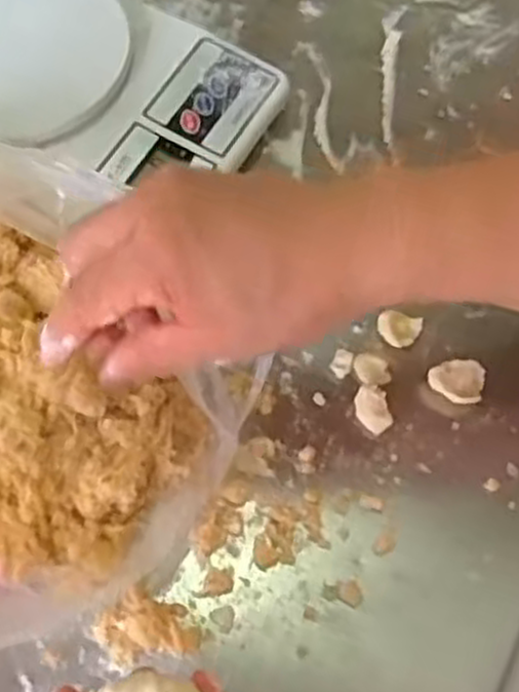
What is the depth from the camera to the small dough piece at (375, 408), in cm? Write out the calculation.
Edge pixels: (374, 386), (375, 437)
Real size parallel to the image plane: about 2.5 cm
Apparent size = sqrt((375 - 374)^2 + (437 - 386)^2) = 51 px
Focal length: about 810 px
Distance from the camera = focal length * real size / apparent size = 810 * 2.5 / 51 = 39.7 cm
